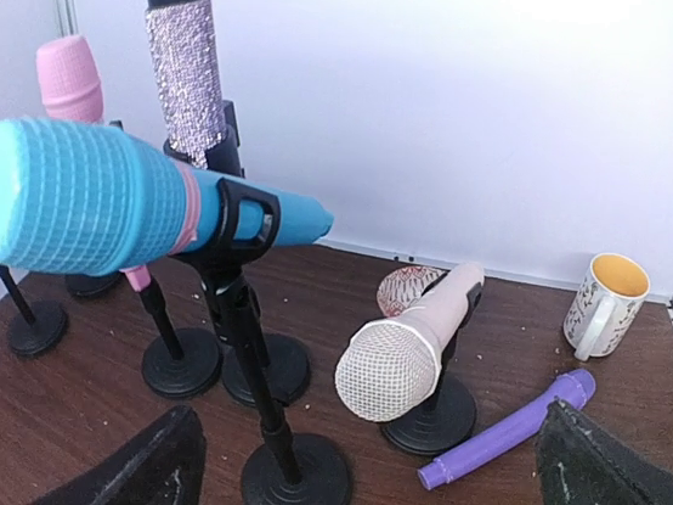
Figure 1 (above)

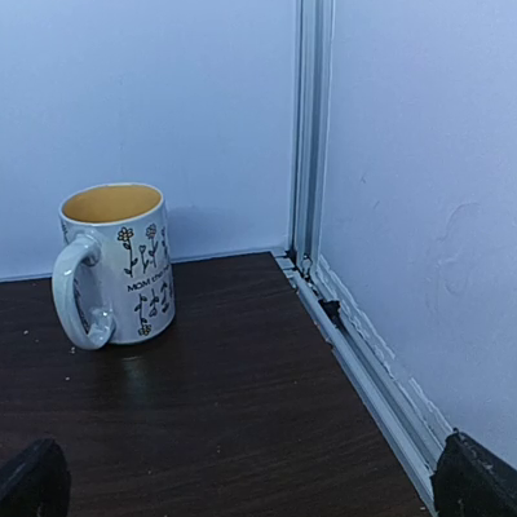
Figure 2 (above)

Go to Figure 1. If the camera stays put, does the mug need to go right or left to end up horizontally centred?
Left.
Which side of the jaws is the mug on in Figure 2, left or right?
Left.
